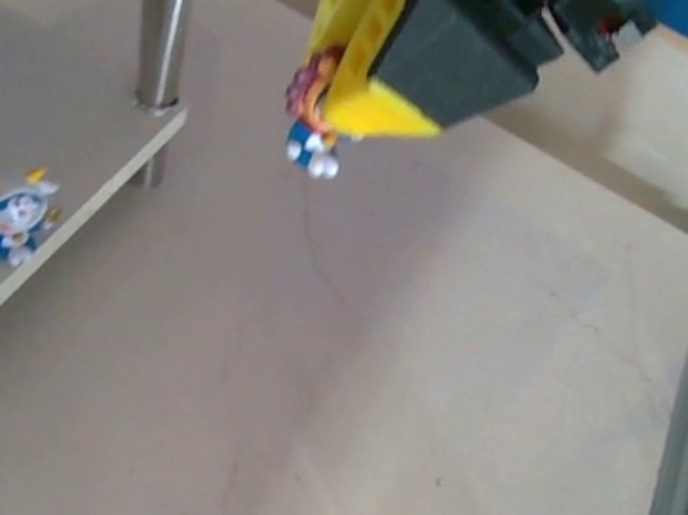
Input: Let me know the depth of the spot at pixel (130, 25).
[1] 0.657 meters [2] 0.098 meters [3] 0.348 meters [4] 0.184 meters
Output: 1
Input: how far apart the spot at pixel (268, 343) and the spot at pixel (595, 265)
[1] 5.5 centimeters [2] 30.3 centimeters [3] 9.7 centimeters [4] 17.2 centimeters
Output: 2
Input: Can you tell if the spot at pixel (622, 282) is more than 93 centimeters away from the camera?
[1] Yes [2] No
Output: 2
